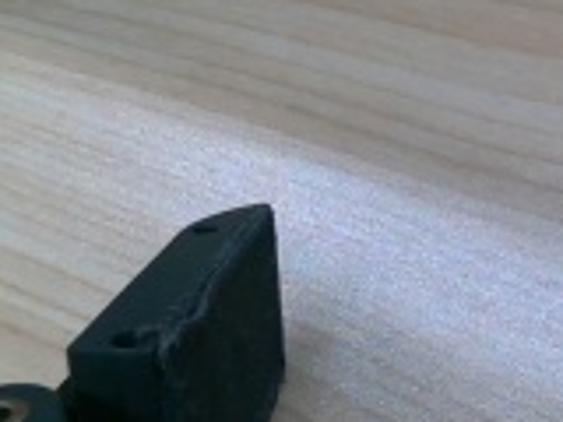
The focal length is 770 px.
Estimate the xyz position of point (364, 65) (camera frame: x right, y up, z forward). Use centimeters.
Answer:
(1.5, 2.5, 13.3)

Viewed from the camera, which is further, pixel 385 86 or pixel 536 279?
pixel 385 86

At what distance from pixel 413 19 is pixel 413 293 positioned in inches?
2.10

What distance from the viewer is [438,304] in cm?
10.8

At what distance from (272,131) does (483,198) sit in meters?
0.037

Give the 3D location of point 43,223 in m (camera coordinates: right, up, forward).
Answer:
(-0.035, -0.002, 0.128)

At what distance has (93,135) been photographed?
13.5 cm

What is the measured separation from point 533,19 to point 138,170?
72mm

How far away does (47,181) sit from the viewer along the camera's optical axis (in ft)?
0.434

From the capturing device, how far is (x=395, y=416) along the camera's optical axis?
0.333 feet

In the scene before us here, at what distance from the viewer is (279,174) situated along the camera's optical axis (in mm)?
125

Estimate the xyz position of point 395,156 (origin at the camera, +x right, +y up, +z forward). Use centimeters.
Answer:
(1.9, 0.9, 12.2)

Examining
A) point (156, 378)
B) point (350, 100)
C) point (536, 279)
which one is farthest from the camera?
point (350, 100)

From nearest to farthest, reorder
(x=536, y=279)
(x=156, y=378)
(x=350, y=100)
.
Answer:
(x=156, y=378), (x=536, y=279), (x=350, y=100)

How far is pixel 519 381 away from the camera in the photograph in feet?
0.329

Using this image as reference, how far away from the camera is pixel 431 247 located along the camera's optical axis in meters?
0.113

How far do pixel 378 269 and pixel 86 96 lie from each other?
0.060m

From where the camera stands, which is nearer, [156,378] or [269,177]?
[156,378]

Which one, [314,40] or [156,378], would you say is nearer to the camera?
[156,378]

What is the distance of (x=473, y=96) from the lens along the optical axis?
125 mm

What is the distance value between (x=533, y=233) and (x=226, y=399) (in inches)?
2.22

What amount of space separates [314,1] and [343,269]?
5.4 centimetres

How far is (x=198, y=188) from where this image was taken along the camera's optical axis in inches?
4.97
